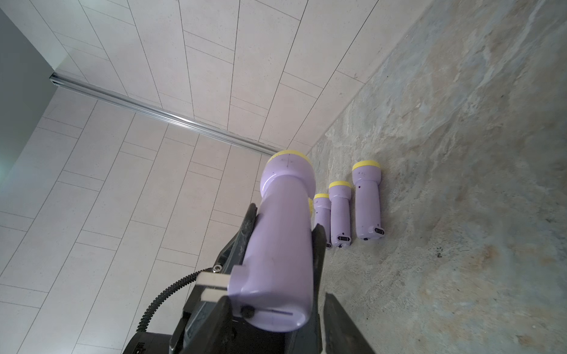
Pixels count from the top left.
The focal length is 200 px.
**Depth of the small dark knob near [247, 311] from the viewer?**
8.9 cm

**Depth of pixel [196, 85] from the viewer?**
61.7 cm

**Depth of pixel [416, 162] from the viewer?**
30.6 cm

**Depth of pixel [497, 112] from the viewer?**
22.6 cm

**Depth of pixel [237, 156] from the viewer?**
81.0 cm

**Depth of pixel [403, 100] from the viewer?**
37.1 cm

